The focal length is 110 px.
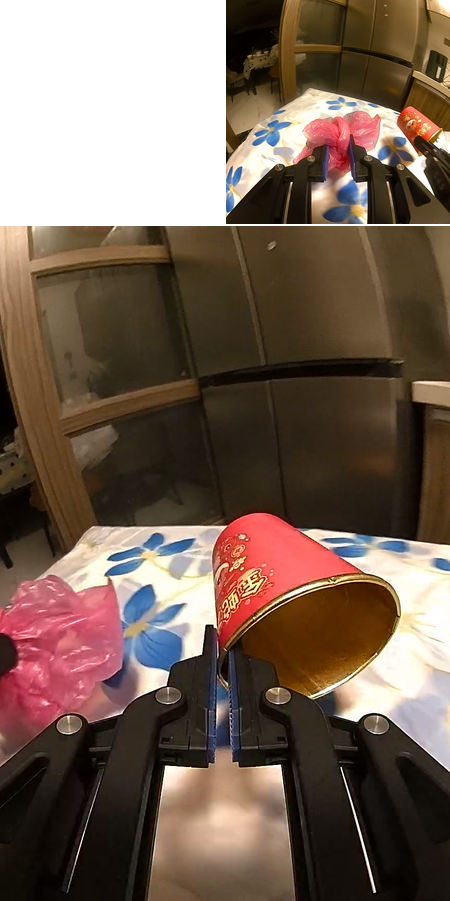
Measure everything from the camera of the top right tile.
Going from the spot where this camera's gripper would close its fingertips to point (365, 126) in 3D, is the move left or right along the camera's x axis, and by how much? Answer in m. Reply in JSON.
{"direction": "right", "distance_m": 0.036}

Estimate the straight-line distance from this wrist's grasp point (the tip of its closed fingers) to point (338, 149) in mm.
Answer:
25

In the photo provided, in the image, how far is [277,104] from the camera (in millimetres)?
1452

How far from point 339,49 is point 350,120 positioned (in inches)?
43.21

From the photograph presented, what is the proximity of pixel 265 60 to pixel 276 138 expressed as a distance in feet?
6.430

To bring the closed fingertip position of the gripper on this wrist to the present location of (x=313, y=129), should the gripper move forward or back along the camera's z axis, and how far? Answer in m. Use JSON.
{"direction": "back", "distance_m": 0.034}

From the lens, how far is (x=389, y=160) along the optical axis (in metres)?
0.186

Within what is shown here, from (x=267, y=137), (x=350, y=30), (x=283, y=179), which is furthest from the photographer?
(x=350, y=30)

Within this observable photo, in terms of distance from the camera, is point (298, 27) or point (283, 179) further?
point (298, 27)

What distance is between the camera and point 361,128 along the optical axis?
0.442 ft

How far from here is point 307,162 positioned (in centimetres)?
7.0

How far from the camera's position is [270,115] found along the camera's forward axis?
4.046ft

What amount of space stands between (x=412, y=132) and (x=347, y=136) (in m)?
0.122

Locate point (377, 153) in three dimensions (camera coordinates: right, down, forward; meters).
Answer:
(0.081, 0.086, 0.201)

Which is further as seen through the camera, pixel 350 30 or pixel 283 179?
pixel 350 30

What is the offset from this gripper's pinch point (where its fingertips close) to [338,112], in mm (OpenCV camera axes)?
(1, -35, 178)

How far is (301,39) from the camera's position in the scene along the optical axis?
76.3cm

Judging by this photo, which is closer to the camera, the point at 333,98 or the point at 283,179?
the point at 283,179

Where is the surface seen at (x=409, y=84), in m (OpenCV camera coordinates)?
(0.551, -0.216, 0.668)

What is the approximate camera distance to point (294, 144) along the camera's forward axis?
7.46 inches

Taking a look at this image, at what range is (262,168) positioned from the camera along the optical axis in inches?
5.12

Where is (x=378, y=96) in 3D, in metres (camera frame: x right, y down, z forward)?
(0.336, -0.131, 0.831)

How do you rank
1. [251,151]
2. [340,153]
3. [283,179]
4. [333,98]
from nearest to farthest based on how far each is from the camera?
1. [283,179]
2. [340,153]
3. [251,151]
4. [333,98]

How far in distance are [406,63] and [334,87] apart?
88.0 cm

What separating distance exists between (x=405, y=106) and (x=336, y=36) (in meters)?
1.010

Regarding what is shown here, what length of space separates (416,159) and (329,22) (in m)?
1.246

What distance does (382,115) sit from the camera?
1.063 feet
